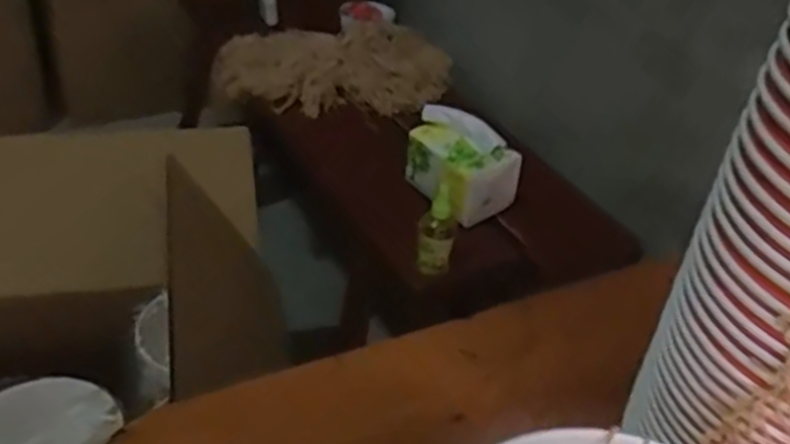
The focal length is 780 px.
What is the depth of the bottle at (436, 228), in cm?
93.6
